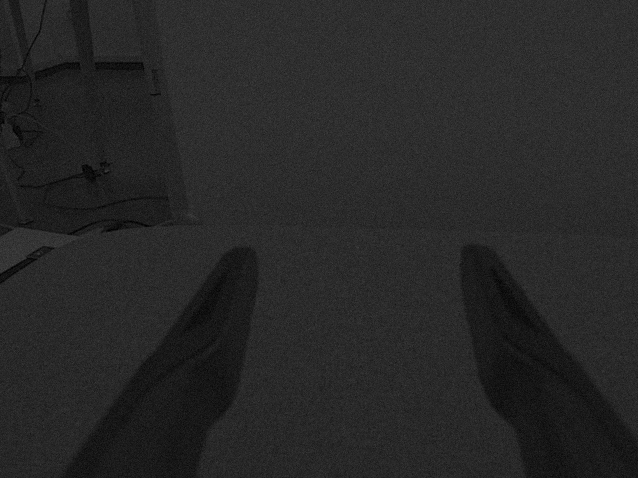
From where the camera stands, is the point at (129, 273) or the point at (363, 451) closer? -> point at (363, 451)
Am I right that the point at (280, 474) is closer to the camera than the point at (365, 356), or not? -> yep
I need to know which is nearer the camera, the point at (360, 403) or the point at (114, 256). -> point at (360, 403)
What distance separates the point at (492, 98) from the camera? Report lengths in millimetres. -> 616
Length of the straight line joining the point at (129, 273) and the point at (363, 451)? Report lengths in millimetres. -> 261
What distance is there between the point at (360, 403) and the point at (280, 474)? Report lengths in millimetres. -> 59
